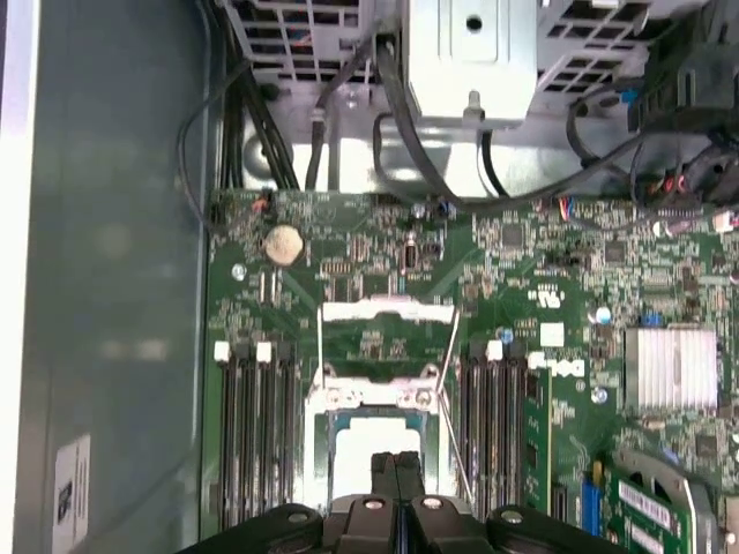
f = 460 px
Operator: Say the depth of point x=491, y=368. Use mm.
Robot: Its depth is about 240 millimeters.
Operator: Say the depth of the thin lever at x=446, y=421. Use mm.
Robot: Its depth is about 238 millimeters.
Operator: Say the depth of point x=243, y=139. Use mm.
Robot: Its depth is about 261 millimeters.
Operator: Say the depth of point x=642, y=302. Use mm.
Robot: Its depth is about 251 millimeters.
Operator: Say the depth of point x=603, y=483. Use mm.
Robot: Its depth is about 230 millimeters.
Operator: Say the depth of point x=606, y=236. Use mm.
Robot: Its depth is about 252 millimeters.
